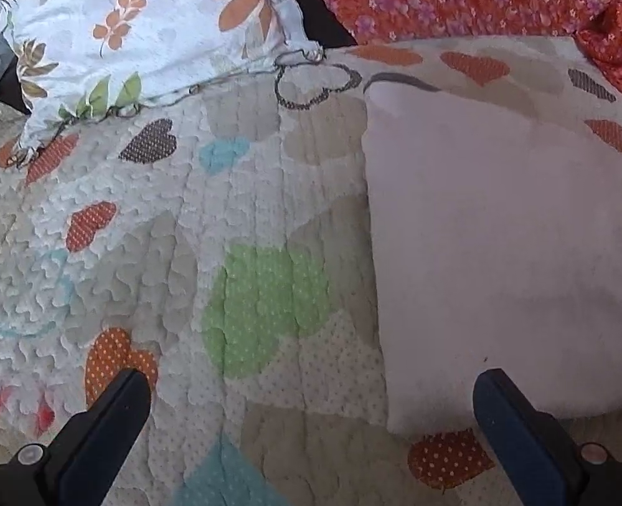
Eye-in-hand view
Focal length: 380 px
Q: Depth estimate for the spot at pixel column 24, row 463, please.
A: 5.5cm
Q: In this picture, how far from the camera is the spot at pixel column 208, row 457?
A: 17.0cm
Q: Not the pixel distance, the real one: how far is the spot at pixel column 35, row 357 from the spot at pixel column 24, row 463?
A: 22.1cm
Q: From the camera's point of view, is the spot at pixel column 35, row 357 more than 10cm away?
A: yes
